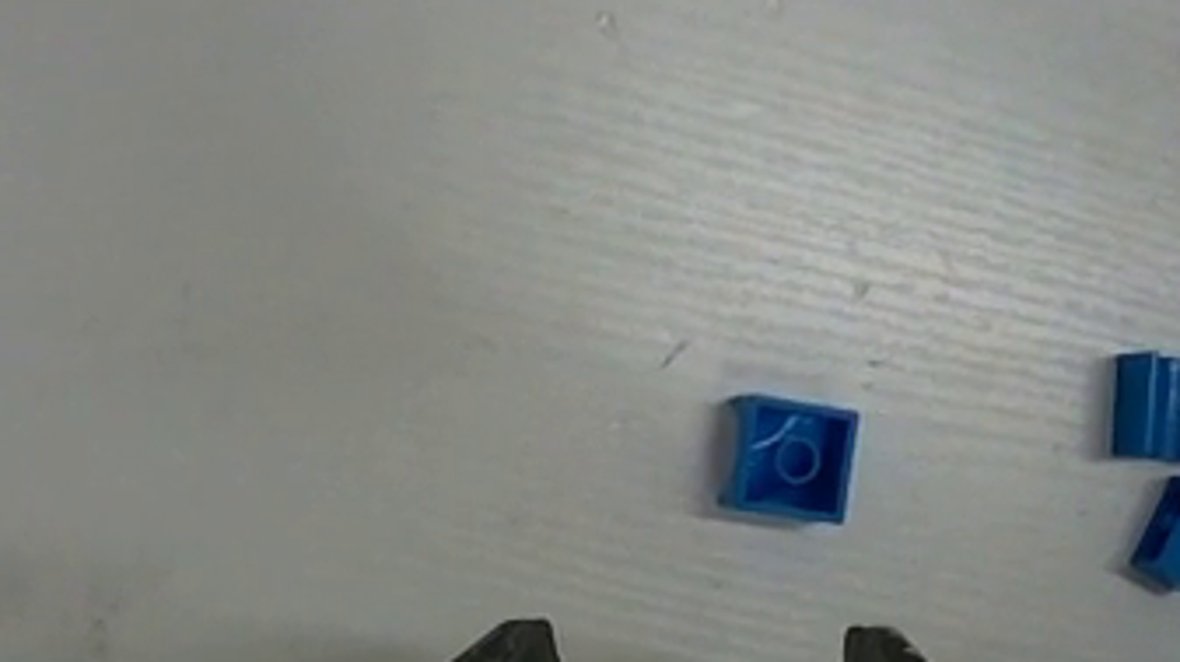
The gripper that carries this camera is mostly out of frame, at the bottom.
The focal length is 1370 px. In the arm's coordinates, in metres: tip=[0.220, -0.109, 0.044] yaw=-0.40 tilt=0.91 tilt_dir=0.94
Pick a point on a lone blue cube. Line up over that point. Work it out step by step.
Lone blue cube: at (789, 460)
Where the gripper would land: (645, 617)
Error right in the picture ≈ 0.019 m
Error up in the picture ≈ 0.021 m
Picture right, in the arm's axes = (cos(yaw), sin(yaw)) = (cos(-0.40), sin(-0.40)) = (0.921, -0.389)
Picture up, in the arm's axes = (-sin(yaw), cos(yaw)) = (0.389, 0.921)
Move = error right · picture right + error up · picture up = 0.019 · (0.921, -0.389) + 0.021 · (0.389, 0.921) = (0.026, 0.012) m
Goal = tip + move = (0.220, -0.109) + (0.026, 0.012) = (0.246, -0.097) m
Distance to move = √(0.026² + 0.012²) = 0.029 m
Lined up before the move (within 0.02 m)? 0.029 ≥ 0.02, so no
